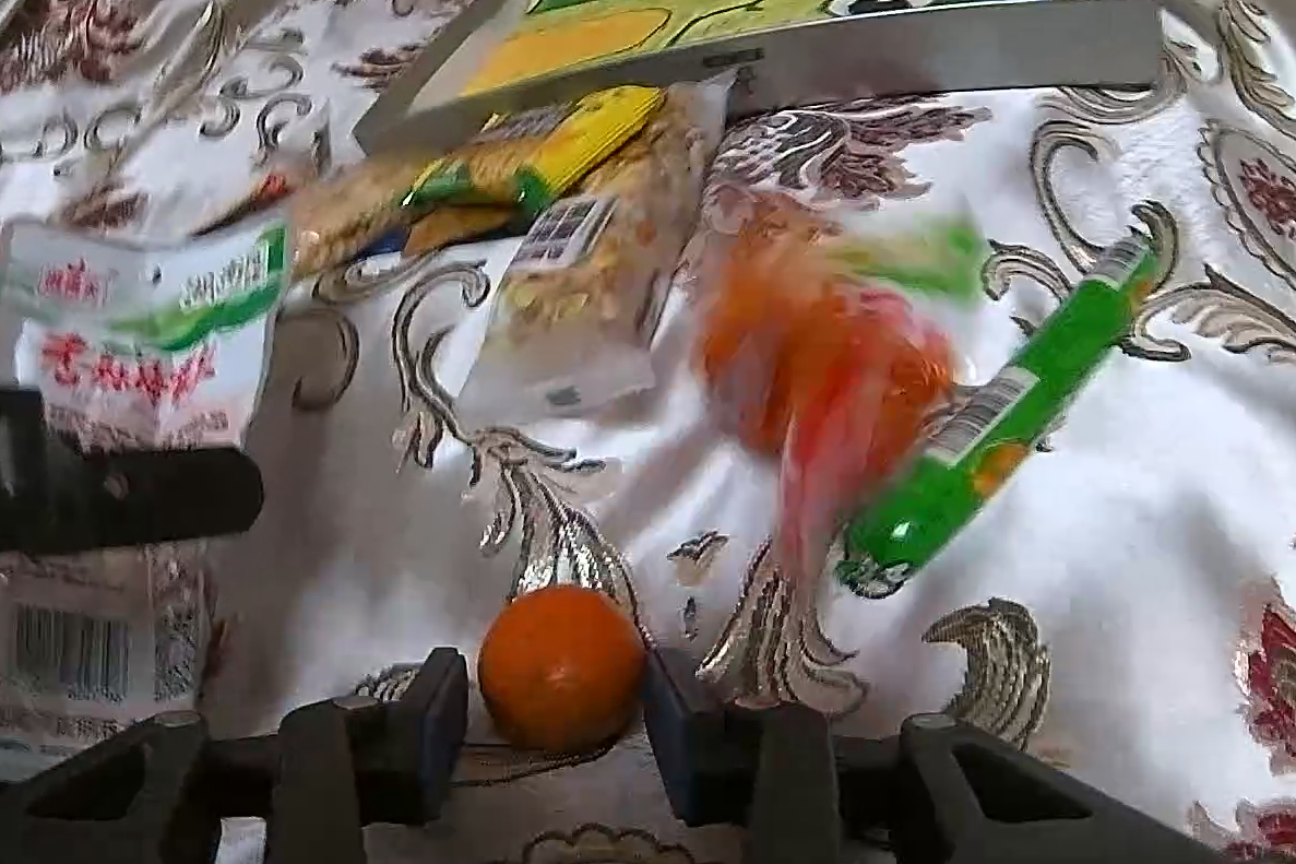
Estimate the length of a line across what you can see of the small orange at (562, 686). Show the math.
True size ≈ 2.9 cm
Opposite edges: (562, 584), (562, 755)
Size in pixels = 755 − 584 = 171 px
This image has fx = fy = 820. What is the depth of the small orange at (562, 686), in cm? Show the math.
Depth = focal length × true size / size in pixels = 820 × 2.9 / 171 = 13.9 cm
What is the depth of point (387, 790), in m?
0.092
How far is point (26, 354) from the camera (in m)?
0.171
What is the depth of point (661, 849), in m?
0.128
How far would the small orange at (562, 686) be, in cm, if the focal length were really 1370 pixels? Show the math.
Depth = focal length × true size / size in pixels = 1370 × 2.9 / 171 = 23.2 cm
